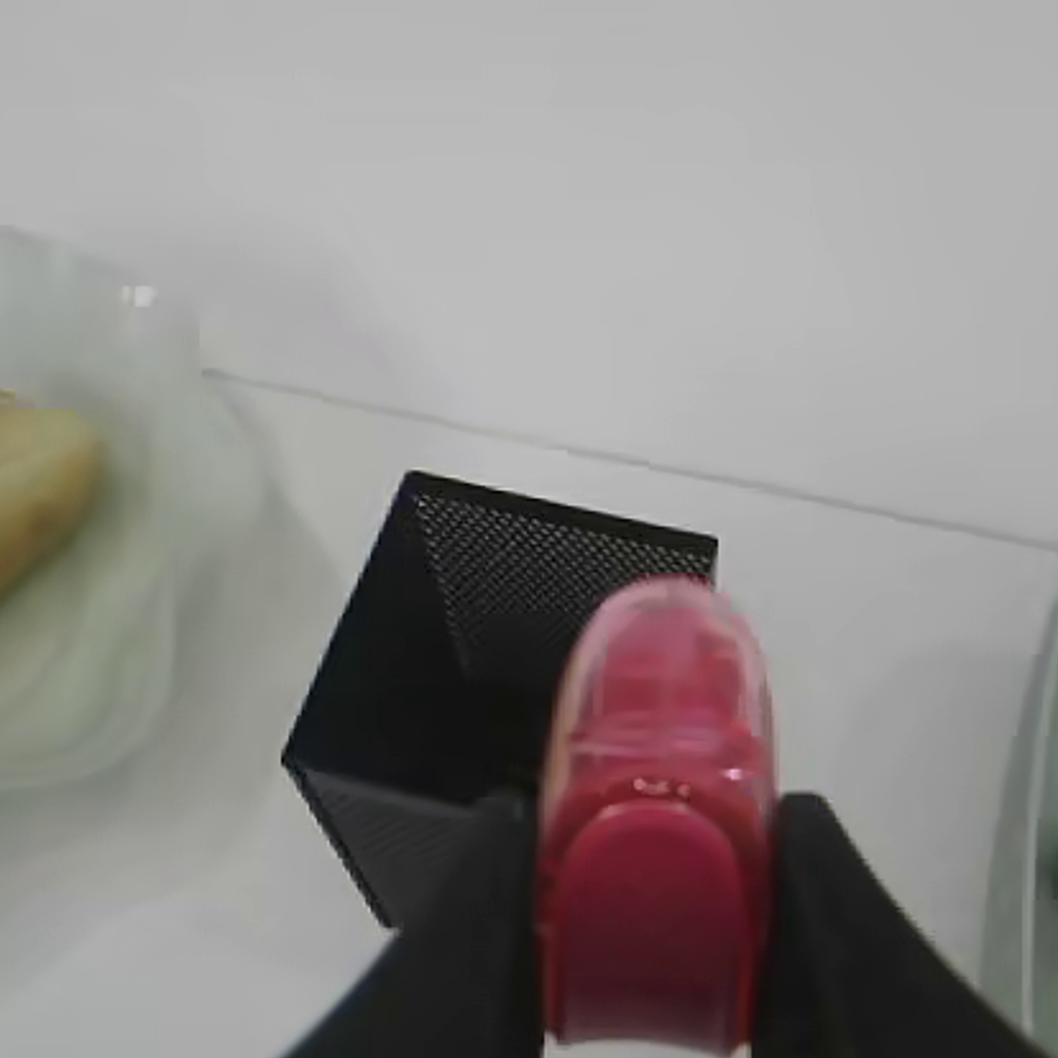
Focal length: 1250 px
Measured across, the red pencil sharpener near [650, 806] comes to 1.9 cm.
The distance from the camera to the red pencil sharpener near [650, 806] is 9.9 cm.
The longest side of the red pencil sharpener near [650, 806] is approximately 4.4 cm.
